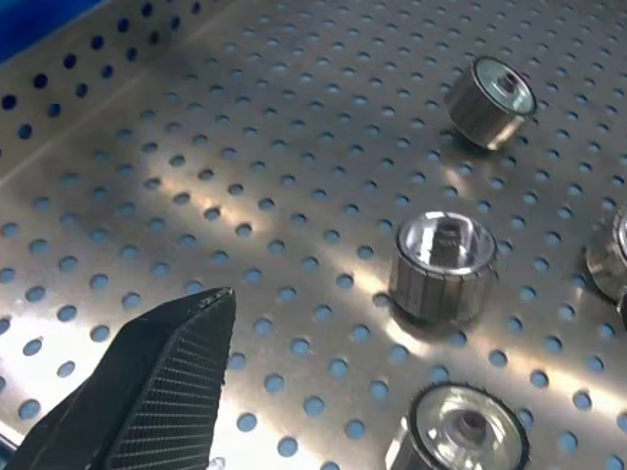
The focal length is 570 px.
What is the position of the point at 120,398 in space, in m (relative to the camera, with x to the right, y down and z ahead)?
(-0.021, 0.018, 0.064)

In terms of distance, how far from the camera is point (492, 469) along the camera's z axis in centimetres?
14.9

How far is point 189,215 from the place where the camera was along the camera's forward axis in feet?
0.795

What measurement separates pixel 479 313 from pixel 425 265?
40 millimetres

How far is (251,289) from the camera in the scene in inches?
8.73

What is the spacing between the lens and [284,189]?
0.254 metres

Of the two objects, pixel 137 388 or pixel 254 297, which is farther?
pixel 254 297

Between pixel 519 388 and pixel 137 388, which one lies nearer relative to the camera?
pixel 137 388

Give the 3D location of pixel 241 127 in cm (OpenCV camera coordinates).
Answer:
(-3.4, -5.1, 27.7)

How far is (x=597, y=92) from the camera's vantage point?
0.994 ft

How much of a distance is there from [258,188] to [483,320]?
11.1 centimetres

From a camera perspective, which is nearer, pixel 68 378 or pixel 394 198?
pixel 68 378

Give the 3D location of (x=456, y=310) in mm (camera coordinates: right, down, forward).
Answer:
(51, 27, 199)

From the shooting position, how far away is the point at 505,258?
0.232m

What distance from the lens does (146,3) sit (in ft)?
0.908

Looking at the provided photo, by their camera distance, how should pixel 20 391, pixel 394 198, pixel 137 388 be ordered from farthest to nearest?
1. pixel 394 198
2. pixel 20 391
3. pixel 137 388

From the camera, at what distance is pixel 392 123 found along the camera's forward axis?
0.926 ft

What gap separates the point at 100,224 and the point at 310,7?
186 millimetres

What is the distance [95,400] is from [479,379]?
0.162 m

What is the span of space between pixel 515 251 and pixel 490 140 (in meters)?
0.058

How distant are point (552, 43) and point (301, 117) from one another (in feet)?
0.540

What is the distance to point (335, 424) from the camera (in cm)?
18.9

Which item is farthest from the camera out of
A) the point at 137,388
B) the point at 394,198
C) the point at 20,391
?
the point at 394,198
